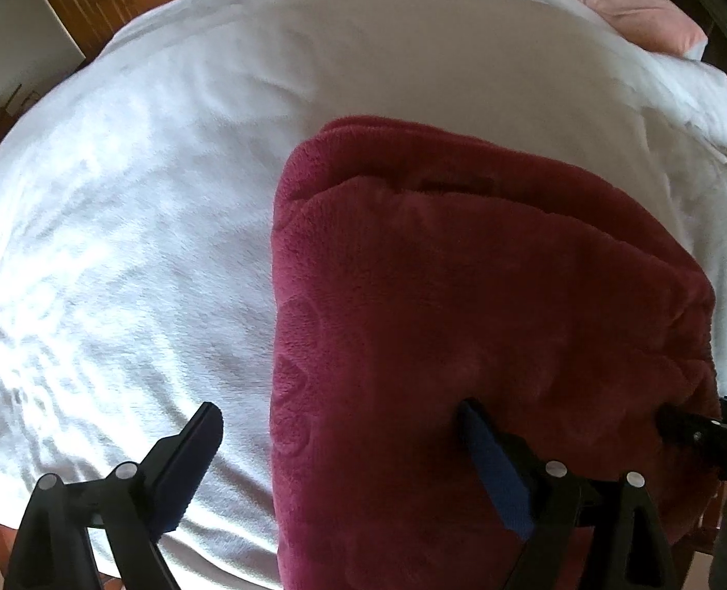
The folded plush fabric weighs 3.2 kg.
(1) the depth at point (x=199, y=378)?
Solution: about 19.0 cm
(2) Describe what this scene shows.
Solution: A folded, plush dark red cloth lies on a large surface covered with a rumpled white sheet, which looks like a bed. Black gripper fingers reach in from the bottom and right edges, and part of a pinkish item shows in the top right corner.
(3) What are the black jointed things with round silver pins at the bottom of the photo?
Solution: Robot gripper fingers.
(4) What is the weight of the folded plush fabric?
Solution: The folded plush fabric weighs 3.2 kg.
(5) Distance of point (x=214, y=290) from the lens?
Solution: about 20.6 cm
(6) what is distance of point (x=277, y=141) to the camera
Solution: about 23.2 cm
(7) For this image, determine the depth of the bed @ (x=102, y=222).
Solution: about 22.5 cm
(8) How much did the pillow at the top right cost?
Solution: Can't tell from the photo.
